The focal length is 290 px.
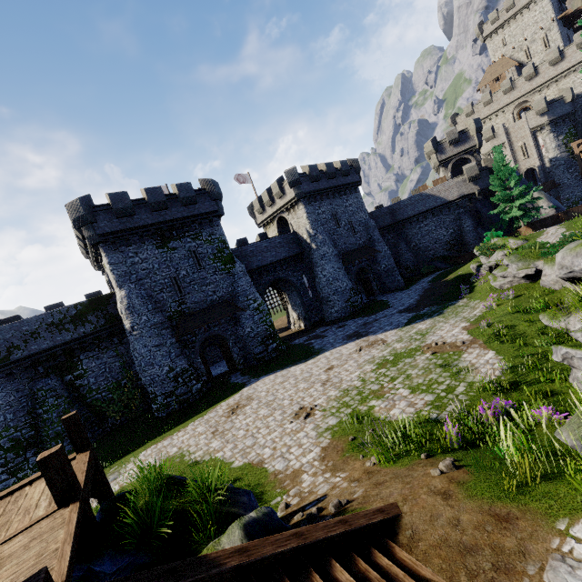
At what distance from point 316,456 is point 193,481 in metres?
5.65

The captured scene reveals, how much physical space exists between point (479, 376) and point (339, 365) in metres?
8.19

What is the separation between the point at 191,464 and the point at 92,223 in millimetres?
18078

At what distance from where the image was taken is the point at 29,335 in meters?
20.9

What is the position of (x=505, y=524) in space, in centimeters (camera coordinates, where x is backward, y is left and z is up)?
(-441, -324, -353)

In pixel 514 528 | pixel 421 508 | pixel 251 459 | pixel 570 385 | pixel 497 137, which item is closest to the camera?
pixel 514 528

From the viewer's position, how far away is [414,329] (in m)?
19.1

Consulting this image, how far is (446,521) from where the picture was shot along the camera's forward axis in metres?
4.77

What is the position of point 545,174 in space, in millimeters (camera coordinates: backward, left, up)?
(-44875, -39196, 18020)

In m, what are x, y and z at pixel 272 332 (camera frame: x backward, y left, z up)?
(-27.44, 1.76, -3.90)

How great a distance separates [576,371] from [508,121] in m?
59.3

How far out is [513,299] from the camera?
1667 cm

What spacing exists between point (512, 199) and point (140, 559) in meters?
41.2

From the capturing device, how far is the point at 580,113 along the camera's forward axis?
42.9 meters

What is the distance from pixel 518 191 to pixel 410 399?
103ft

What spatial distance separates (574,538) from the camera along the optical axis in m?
3.87

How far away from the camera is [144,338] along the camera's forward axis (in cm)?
2175

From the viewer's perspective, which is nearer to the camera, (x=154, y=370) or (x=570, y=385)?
(x=570, y=385)

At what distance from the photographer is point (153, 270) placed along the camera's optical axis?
920 inches

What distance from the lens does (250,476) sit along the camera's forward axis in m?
10.6

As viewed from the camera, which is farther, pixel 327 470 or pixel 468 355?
pixel 468 355

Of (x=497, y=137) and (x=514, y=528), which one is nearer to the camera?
(x=514, y=528)

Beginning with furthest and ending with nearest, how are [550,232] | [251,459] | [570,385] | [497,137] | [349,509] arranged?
[497,137] > [550,232] > [251,459] > [570,385] > [349,509]
